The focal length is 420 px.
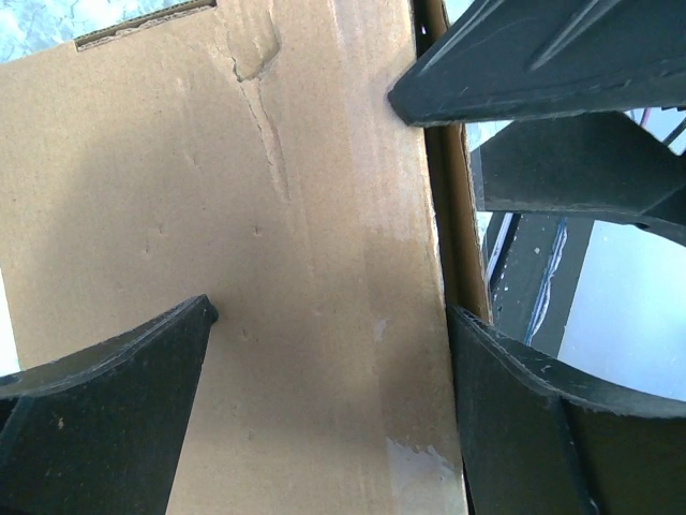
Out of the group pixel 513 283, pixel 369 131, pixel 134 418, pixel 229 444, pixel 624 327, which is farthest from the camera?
pixel 624 327

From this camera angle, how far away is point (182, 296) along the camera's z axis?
0.512 feet

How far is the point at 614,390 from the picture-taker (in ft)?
0.245

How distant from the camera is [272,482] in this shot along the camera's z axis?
0.490ft

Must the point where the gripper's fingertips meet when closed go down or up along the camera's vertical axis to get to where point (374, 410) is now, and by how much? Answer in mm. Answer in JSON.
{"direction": "down", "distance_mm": 31}

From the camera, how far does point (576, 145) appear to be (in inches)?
6.50

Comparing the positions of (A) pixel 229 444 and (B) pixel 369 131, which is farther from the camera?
(A) pixel 229 444

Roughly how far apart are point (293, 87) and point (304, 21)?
2.0cm

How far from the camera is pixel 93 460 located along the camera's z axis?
80 mm

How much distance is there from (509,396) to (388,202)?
6.6cm

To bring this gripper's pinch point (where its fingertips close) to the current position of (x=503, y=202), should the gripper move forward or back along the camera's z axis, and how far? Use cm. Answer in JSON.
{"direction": "forward", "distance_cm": 2.2}

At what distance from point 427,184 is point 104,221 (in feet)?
0.410

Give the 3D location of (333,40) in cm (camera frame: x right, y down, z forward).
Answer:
(-0.2, -6.9, 13.1)

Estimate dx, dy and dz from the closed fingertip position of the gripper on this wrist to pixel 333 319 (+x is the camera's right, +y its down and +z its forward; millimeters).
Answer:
(3, 2, -10)

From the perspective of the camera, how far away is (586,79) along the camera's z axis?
92 mm

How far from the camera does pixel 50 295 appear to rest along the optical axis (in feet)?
0.575

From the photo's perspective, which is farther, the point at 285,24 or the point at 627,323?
the point at 627,323

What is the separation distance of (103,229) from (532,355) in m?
0.157

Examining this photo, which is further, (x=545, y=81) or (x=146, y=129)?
(x=146, y=129)

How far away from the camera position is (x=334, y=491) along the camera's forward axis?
0.468 ft

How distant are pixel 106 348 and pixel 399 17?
0.396 ft

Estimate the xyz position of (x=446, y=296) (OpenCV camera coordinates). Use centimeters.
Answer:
(3.6, 1.3, 14.5)

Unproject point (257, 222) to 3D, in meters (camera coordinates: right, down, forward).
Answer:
(-0.029, -0.013, 0.145)

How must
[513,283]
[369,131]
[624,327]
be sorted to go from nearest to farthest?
[369,131]
[513,283]
[624,327]

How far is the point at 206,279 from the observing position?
0.500 feet

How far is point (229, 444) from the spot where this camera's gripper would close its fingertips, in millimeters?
62

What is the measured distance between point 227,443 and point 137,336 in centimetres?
6.9
